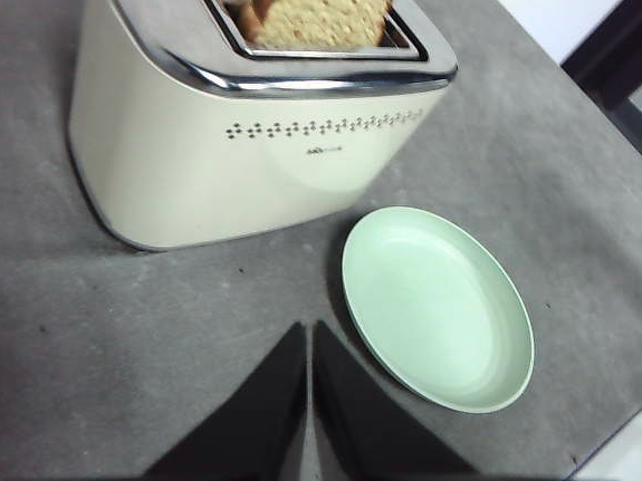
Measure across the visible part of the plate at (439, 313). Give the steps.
True size ≈ 20.3 cm
Edges: (354, 227), (520, 393)
Size in the image = √((520 - 354)² + (393 - 227)²) = 235 px
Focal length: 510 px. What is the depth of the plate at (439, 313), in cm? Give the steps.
Distance from the camera = focal length · true size / size in the image = 510 · 20.3 / 235 = 44.1 cm
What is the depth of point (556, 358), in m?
0.515
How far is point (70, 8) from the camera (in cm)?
52.2
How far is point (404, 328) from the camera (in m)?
0.447
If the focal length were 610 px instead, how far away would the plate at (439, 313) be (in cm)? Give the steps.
Distance from the camera = focal length · true size / size in the image = 610 · 20.3 / 235 = 52.7 cm
